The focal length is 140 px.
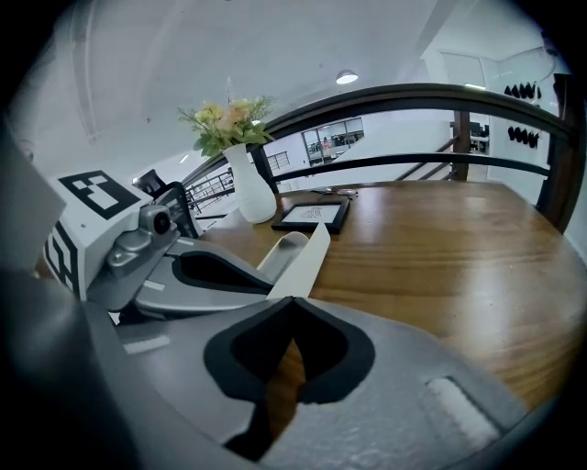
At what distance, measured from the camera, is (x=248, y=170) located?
303 mm

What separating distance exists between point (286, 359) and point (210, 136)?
1.285 feet

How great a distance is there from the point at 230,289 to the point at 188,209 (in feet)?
3.009

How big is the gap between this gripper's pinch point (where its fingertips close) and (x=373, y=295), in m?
0.090

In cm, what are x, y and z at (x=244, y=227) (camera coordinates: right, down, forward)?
(-13.6, -1.0, 36.7)

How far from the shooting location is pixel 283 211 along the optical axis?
371mm

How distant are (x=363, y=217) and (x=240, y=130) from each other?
11.88 inches

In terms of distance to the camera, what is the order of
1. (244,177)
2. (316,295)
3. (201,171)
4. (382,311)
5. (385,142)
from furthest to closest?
1. (385,142)
2. (201,171)
3. (244,177)
4. (316,295)
5. (382,311)

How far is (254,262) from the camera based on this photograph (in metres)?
0.228

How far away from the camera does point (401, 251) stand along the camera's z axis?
0.500 ft

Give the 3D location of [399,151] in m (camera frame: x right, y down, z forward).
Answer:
(1.368, -1.039, 1.391)

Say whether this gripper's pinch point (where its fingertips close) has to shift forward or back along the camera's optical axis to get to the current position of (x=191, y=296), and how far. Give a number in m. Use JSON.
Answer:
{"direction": "back", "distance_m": 0.038}

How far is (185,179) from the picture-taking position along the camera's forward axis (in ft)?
3.132

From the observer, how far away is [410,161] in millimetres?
349

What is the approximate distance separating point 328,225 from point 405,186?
264mm

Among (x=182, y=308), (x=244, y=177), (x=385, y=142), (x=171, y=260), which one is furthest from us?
(x=385, y=142)

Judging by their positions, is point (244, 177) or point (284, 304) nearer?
point (284, 304)

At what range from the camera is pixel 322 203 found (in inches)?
12.54

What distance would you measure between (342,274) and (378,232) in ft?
0.316

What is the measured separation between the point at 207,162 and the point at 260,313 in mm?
965

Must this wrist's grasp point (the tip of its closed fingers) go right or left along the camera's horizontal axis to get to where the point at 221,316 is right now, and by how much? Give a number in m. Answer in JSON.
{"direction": "left", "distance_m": 0.033}

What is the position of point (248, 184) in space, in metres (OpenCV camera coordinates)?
(-0.109, -0.111, 0.309)

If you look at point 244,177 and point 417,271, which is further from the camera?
point 244,177

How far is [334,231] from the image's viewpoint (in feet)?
0.733

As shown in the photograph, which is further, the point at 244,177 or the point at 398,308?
the point at 244,177

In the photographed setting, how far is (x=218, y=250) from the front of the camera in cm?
12.3

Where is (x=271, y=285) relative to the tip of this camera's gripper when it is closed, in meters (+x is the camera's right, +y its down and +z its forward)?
(-0.013, -0.006, 0.007)
